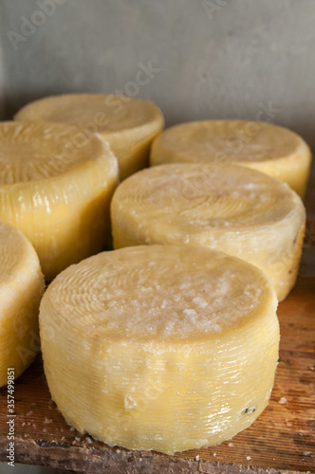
In this image, the depth of the pale yellow cheese at pixel column 159, row 346 is roughly 699 millimetres.
The width across the pale yellow cheese at pixel column 159, row 346 works out to 200 millimetres.
